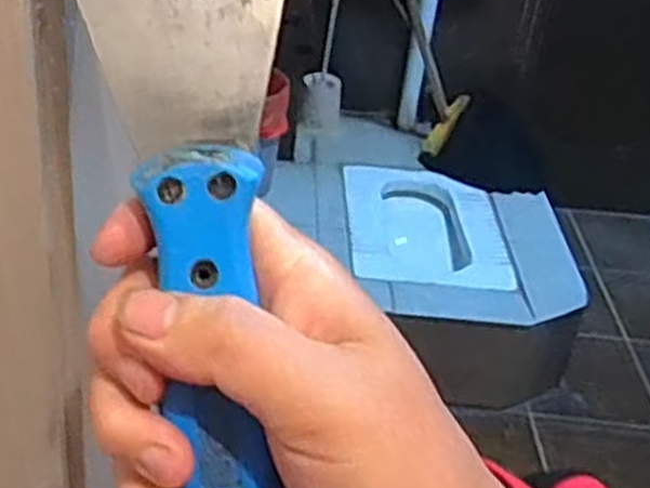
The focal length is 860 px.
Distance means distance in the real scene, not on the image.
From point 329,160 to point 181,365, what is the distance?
2281 mm

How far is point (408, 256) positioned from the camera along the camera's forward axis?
7.319 ft

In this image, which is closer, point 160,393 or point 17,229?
point 160,393

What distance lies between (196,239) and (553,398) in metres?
2.040

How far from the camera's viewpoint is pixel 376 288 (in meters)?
2.023

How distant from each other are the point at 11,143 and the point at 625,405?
6.957 feet

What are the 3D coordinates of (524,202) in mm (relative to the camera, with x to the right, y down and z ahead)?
(508, -113, 2362)

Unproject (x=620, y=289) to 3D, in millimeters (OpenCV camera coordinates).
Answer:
(797, 117, 2552)

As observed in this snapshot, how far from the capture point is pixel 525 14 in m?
2.548

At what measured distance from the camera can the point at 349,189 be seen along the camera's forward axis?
2.365m

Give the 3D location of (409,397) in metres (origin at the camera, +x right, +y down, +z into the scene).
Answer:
(0.019, 0.037, 0.219)

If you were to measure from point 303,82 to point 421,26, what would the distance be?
14.39 inches

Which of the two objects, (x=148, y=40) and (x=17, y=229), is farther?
(x=17, y=229)

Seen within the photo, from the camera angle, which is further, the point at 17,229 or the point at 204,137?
the point at 17,229

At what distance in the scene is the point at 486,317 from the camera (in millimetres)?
2028

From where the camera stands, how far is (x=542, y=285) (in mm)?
2102

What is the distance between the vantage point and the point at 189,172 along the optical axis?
0.225 metres

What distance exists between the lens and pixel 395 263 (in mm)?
2201

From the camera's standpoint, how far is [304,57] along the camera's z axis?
248.4cm

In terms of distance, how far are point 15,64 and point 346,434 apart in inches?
5.53

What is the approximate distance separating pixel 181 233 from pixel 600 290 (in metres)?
2.468
